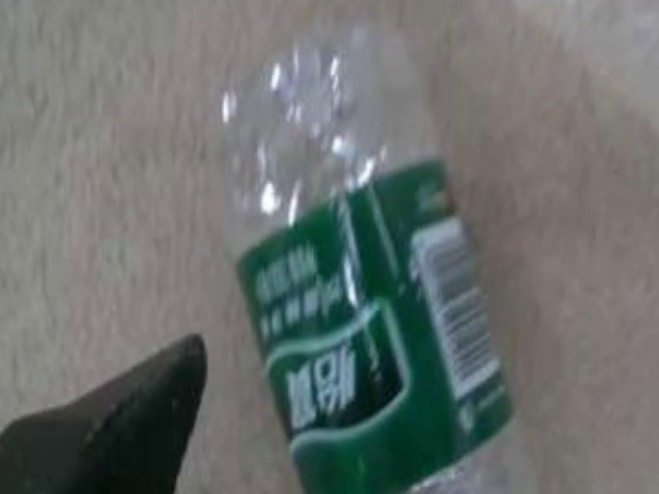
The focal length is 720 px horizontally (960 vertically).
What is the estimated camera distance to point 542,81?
0.222m

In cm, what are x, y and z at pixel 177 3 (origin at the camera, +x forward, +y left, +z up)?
(23.2, 4.3, 5.4)

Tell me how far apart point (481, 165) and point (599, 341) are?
54 mm

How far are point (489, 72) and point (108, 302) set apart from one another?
123 millimetres

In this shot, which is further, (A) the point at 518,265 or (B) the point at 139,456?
(A) the point at 518,265

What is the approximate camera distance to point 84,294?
0.219 meters

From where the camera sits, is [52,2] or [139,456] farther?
[52,2]

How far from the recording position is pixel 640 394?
0.666 feet

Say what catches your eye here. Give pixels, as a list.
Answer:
- bottle [394,406]

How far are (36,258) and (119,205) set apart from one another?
0.083 feet

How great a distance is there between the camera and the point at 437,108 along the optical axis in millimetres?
223

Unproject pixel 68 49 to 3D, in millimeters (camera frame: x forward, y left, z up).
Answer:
(231, 74, 42)

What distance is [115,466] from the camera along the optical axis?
9.6 centimetres

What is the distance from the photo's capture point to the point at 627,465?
7.86 inches

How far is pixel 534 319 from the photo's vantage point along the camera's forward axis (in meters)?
0.209

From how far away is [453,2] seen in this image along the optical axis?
229mm

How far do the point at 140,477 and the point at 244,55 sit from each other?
0.470 feet
